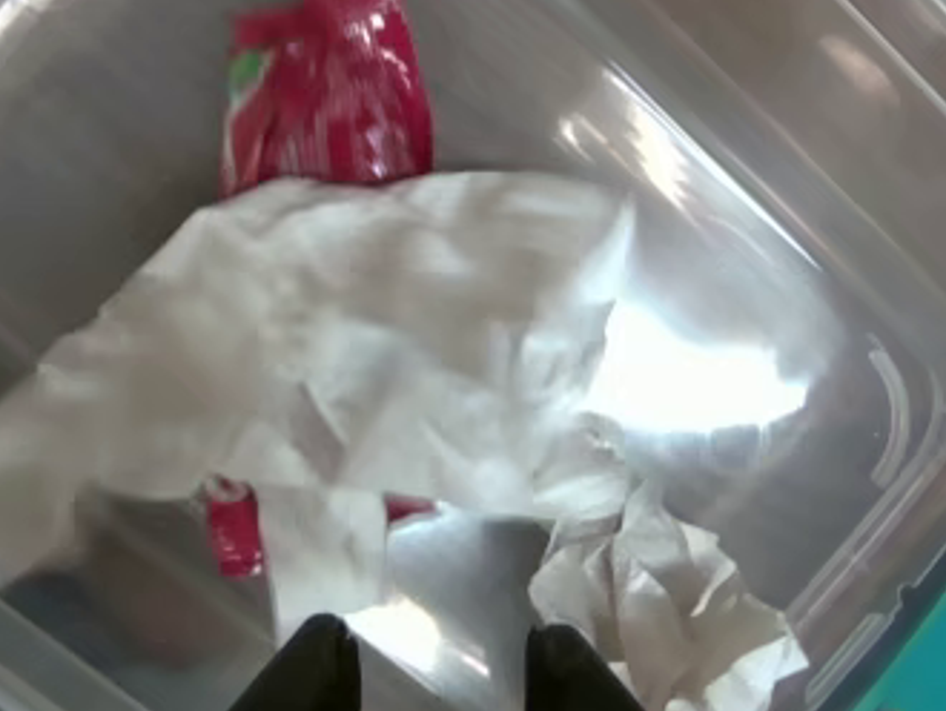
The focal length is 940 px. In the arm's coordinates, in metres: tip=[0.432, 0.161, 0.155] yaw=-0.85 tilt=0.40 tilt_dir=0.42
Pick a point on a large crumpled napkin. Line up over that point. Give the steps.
Large crumpled napkin: pixel (356, 359)
Spot straight below the gripper: (378, 453)
Gap right in the image ~ -0.004 m
Gap up in the image ~ 0.020 m
Image right, in the arm's axes = (cos(yaw), sin(yaw)) = (cos(-0.85), sin(-0.85)) = (0.660, -0.751)
Image up, in the arm's axes = (-sin(yaw), cos(yaw)) = (0.751, 0.660)
Move = gap right * image right + gap up * image up = -0.004 * (0.660, -0.751) + 0.020 * (0.751, 0.660) = (0.012, 0.016) m
New position = tip + move = (0.432, 0.161) + (0.012, 0.016) = (0.444, 0.177) m
Length of the move = sqrt(0.012**2 + 0.016**2) = 0.02000 m
Lined up already (within 0.02 m)? 0.02000 >= 0.02, so no
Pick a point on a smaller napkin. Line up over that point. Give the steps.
Smaller napkin: pixel (675, 603)
Spot straight below the gripper: (378, 453)
Gap right in the image ~ 0.070 m
Gap up in the image ~ -0.037 m
Image right, in the arm's axes = (cos(yaw), sin(yaw)) = (cos(-0.85), sin(-0.85)) = (0.660, -0.751)
Image up, in the arm's axes = (-sin(yaw), cos(yaw)) = (0.751, 0.660)
Move = gap right * image right + gap up * image up = 0.070 * (0.660, -0.751) + (-0.037) * (0.751, 0.660) = (0.018, -0.077) m
New position = tip + move = (0.432, 0.161) + (0.018, -0.077) = (0.450, 0.084) m
Length of the move = sqrt(0.018**2 + (-0.077)**2) = 0.079 m
Lined up already (within 0.02 m)? 0.079 >= 0.02, so no
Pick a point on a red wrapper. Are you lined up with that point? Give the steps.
Red wrapper: pixel (328, 87)
Spot straight below the gripper: (378, 453)
Gap right in the image ~ -0.011 m
Gap up in the image ~ 0.079 m
Image right, in the arm's axes = (cos(yaw), sin(yaw)) = (cos(-0.85), sin(-0.85)) = (0.660, -0.751)
Image up, in the arm's axes = (-sin(yaw), cos(yaw)) = (0.751, 0.660)
Move = gap right * image right + gap up * image up = -0.011 * (0.660, -0.751) + 0.079 * (0.751, 0.660) = (0.052, 0.060) m
New position = tip + move = (0.432, 0.161) + (0.052, 0.060) = (0.484, 0.221) m
Length of the move = sqrt(0.052**2 + 0.060**2) = 0.079 m
Lined up (within 0.02 m)? 0.079 >= 0.02, so no
